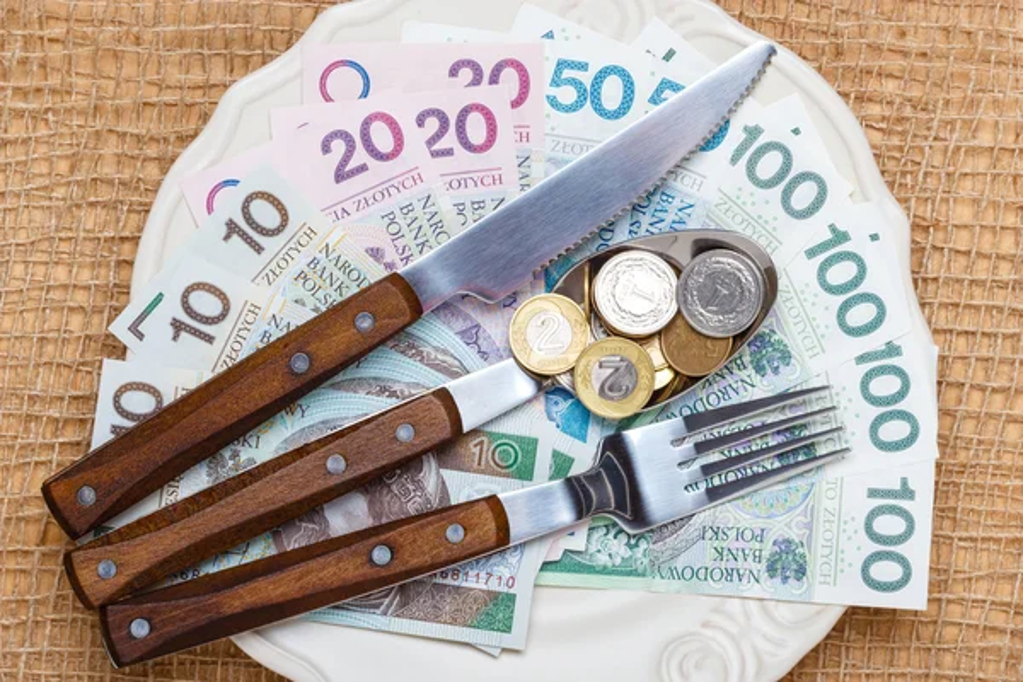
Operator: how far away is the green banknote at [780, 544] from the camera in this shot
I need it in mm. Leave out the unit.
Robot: 511
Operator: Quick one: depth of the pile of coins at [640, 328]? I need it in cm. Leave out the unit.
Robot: 51.0
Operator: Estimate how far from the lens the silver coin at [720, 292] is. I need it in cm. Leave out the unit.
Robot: 51.0
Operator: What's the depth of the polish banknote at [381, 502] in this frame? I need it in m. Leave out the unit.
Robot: 0.510
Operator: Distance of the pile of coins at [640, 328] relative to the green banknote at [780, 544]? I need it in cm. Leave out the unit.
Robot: 7.0
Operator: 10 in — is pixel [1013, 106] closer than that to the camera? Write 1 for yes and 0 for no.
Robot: 0
